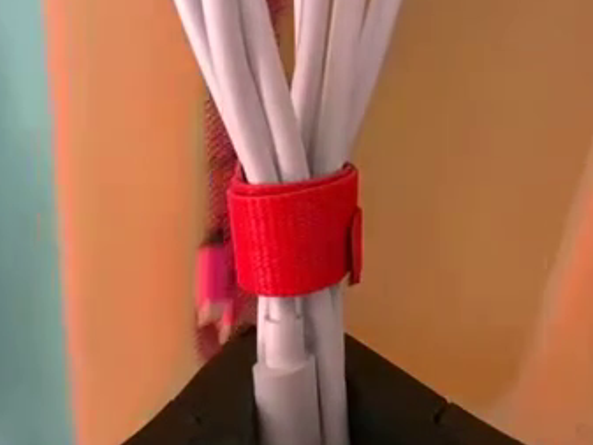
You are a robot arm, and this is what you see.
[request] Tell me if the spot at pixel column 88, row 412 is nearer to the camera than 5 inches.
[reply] no
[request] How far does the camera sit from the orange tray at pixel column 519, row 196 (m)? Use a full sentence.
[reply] The orange tray at pixel column 519, row 196 is at a depth of 0.173 metres.
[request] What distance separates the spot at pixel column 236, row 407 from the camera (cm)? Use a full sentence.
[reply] The estimated depth of the spot at pixel column 236, row 407 from the camera is 7.1 centimetres.
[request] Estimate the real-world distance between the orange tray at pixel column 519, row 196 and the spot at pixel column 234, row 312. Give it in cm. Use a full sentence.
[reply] From the orange tray at pixel column 519, row 196 to the spot at pixel column 234, row 312 it is 9.2 centimetres.
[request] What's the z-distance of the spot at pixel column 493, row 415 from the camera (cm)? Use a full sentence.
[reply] Relative to the camera, the spot at pixel column 493, row 415 sits at a depth of 19.4 centimetres.
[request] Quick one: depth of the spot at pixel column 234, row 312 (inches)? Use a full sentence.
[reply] The estimated depth of the spot at pixel column 234, row 312 from the camera is 7.1 inches.
